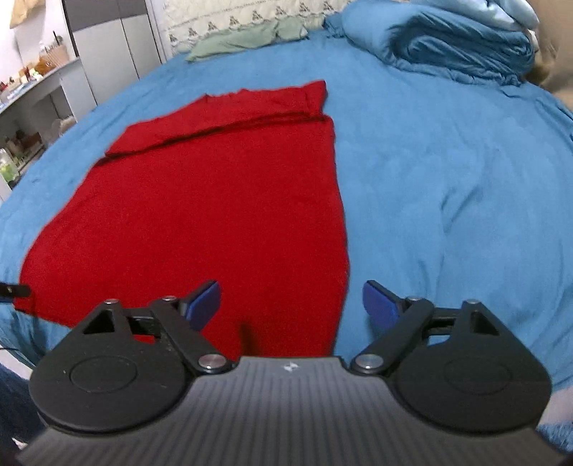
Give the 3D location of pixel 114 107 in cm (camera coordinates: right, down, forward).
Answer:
(-72.6, -50.3, 84.7)

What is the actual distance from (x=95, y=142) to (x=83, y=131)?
0.22 meters

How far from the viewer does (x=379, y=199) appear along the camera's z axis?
0.947 feet

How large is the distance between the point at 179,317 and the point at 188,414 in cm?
4.4

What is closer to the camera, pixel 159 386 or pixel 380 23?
pixel 159 386

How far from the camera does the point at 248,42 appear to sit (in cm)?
113.5

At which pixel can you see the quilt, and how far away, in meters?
[458,46], 0.484 meters

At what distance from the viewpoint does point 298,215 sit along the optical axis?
282 millimetres

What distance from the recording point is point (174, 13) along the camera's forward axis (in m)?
1.23

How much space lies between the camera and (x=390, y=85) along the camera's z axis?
550 millimetres

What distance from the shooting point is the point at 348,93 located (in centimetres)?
54.2

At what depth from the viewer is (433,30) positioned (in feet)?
1.59

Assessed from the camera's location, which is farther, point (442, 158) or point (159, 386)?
point (442, 158)

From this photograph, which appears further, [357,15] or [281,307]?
[357,15]

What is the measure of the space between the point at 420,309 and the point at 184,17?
1.98 m

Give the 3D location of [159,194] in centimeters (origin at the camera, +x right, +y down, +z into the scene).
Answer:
(-18.1, -4.8, 34.1)

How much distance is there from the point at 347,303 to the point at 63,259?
0.38m

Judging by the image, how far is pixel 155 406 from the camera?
0.04 m

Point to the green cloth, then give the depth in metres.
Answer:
[247, 36], 1.143 metres
